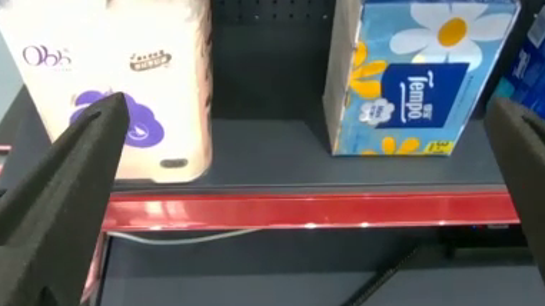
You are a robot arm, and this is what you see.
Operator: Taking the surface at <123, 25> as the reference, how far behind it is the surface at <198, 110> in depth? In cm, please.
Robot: 7.2
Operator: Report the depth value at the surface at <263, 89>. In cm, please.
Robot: 57.0
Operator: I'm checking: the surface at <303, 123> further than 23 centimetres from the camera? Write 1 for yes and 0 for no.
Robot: 1
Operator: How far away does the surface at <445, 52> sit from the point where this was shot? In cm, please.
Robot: 39.9
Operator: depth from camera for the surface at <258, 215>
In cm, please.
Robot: 48.6
